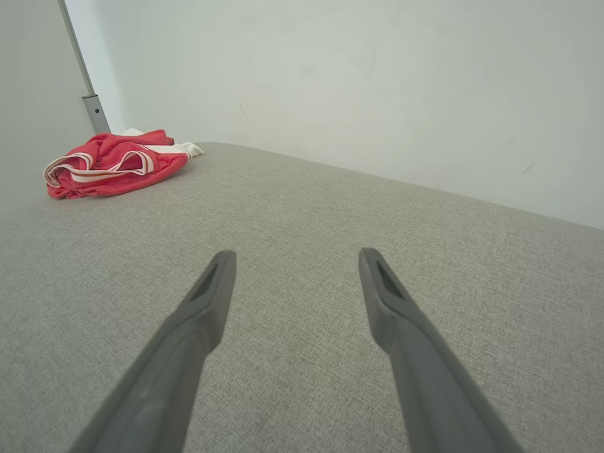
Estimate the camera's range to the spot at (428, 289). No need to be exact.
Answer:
0.22 m
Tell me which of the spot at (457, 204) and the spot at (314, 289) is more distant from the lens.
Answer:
the spot at (457, 204)
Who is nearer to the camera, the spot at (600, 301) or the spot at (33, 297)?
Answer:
the spot at (600, 301)
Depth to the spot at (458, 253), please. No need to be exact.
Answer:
0.26 m
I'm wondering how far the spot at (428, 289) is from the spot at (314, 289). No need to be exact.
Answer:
0.08 m
